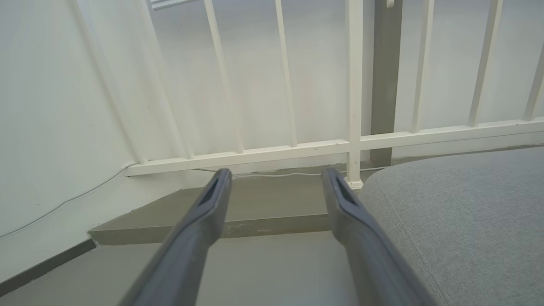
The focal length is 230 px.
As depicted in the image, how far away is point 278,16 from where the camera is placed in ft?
2.067

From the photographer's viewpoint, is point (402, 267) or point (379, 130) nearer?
point (402, 267)

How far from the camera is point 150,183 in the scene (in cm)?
91.9

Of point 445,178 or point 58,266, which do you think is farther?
point 58,266

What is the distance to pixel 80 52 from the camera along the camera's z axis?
0.686 meters

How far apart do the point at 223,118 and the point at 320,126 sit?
16.95 inches

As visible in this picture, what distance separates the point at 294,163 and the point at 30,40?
96.7 cm

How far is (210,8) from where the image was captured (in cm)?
62.7

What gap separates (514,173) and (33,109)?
3.694 feet

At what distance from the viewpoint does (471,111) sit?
27.50 inches

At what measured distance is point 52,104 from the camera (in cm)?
66.6

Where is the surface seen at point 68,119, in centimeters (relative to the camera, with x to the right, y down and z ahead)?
(-65.4, -10.9, 70.1)

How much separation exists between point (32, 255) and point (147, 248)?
1.225ft

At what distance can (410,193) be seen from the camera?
359 millimetres

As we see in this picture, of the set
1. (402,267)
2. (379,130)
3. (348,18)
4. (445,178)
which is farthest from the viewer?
(379,130)

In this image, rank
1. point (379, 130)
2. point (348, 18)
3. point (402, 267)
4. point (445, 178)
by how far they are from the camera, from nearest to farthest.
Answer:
point (402, 267) < point (445, 178) < point (348, 18) < point (379, 130)

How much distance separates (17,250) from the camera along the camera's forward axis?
677 mm

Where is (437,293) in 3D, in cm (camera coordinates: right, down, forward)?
(17.4, 14.8, 23.2)

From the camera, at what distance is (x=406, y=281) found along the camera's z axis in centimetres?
5.7

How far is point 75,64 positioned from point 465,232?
101.5 cm

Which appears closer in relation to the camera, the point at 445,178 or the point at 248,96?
the point at 445,178

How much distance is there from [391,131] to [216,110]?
73.5cm

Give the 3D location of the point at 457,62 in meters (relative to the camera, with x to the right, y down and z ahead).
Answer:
(0.611, -0.298, 0.743)
